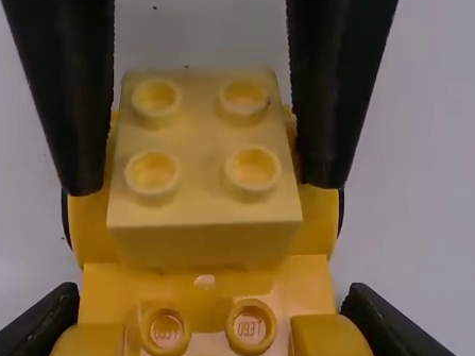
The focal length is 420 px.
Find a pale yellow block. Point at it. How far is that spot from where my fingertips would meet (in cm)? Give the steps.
Where the fingertips would meet: pixel (209, 308), depth: about 9.5 cm
Pale yellow block: pixel (204, 227), depth: about 7.1 cm
Forward = object depth - fingertip depth = 7.1 - 9.5 = -2.4 cm
Right of the fingertips: about -0.1 cm
Down from the fingertips: about -2.3 cm
Straight-line distance = sqrt(forward^2 + right^2 + down^2) = sqrt((-2.4)^2 + (-0.1)^2 + (-2.3)^2) = 3.3 cm
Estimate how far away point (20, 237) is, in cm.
11.0
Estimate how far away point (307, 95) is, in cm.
7.2
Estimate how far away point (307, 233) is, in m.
0.088
